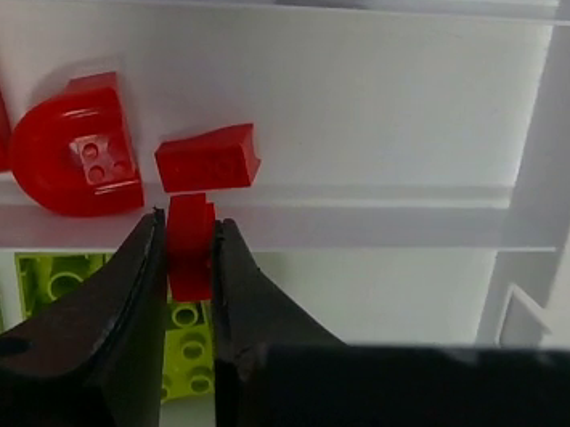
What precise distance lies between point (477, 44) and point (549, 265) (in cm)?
8.4

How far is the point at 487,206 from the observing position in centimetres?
26.2

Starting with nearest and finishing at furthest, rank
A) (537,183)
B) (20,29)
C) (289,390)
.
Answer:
1. (289,390)
2. (20,29)
3. (537,183)

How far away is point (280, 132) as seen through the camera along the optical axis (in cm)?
22.8

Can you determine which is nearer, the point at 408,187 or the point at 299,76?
the point at 299,76

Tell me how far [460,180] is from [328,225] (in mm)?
56

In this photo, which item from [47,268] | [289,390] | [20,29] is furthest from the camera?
[47,268]

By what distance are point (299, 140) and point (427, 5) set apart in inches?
2.54

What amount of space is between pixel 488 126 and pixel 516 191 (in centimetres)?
3.2

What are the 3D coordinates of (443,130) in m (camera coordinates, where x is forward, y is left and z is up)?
(0.241, -0.059, 0.031)

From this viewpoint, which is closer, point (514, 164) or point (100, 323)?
point (100, 323)

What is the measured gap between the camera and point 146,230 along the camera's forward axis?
0.13m

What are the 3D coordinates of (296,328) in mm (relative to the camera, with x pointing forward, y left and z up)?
(85, -1, -15)

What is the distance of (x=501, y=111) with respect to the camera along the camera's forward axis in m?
0.24

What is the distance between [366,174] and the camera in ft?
0.80

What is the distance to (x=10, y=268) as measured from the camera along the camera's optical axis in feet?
0.75

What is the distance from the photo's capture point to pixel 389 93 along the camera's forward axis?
0.755 feet

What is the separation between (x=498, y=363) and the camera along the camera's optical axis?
0.04m

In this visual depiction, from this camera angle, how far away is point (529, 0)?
0.23 meters

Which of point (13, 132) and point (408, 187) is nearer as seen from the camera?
point (13, 132)

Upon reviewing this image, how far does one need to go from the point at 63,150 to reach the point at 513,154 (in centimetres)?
16.9

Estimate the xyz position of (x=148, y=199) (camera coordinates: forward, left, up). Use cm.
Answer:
(22.5, 5.0, 0.5)

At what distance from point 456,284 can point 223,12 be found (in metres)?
0.15
